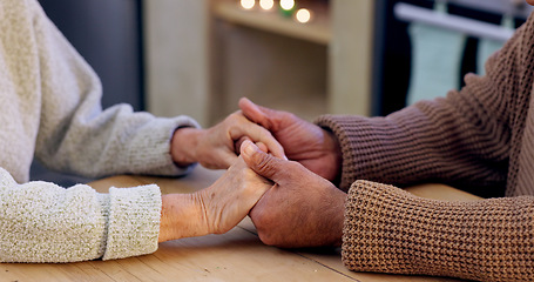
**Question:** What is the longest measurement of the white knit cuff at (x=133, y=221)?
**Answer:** 10 centimetres.

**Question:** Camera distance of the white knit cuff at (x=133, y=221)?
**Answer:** 146 centimetres.

